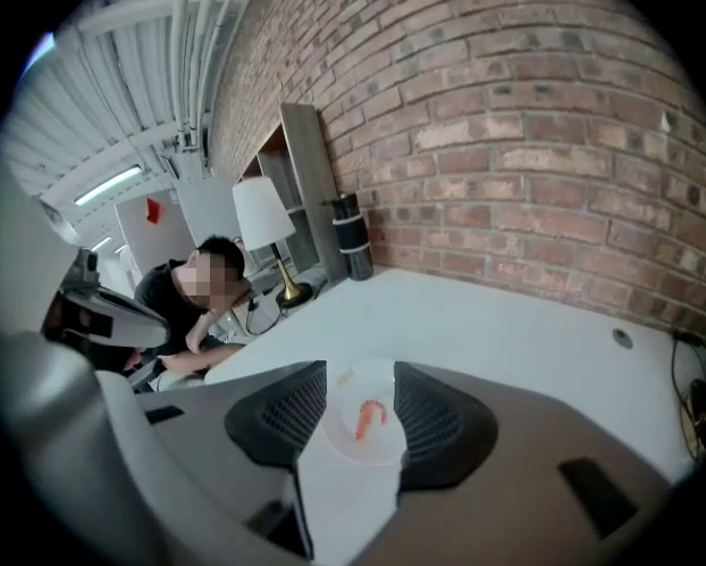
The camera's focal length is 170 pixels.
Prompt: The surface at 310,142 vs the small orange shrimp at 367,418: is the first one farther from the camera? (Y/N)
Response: Y.

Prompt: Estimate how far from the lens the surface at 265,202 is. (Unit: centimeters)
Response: That's 40.1 centimeters.

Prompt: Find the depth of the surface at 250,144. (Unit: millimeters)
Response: 841 millimeters from the camera.

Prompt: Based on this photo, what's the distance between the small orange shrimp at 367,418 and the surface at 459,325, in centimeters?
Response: About 23.0 centimeters.

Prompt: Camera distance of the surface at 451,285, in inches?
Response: Approximately 15.7 inches.

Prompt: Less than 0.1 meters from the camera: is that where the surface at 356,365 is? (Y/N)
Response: N.

